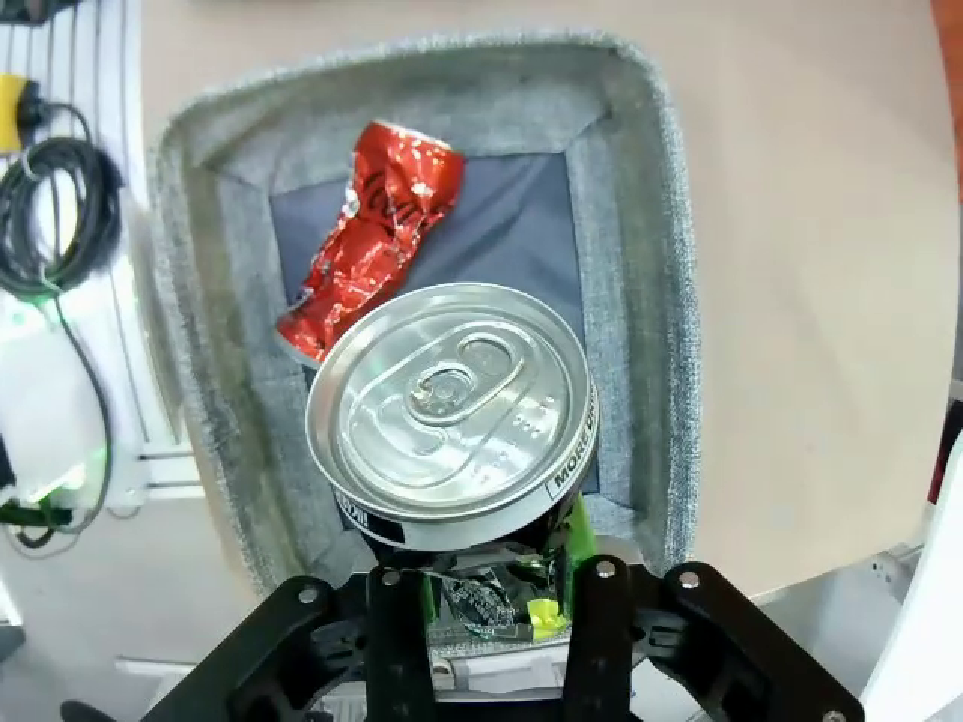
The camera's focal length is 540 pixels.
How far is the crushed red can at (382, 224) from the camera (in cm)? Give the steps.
Actual size ≈ 11.1 cm
Endpoints: (323, 358), (422, 134)
Apparent size = sqrt((422 - 323)^2 + (358 - 134)^2) = 245 px
Distance = focal length * actual size / apparent size = 540 * 11.1 / 245 = 24.5 cm
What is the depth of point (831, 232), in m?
0.307
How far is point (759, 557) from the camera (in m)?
0.368
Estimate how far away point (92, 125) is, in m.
0.363
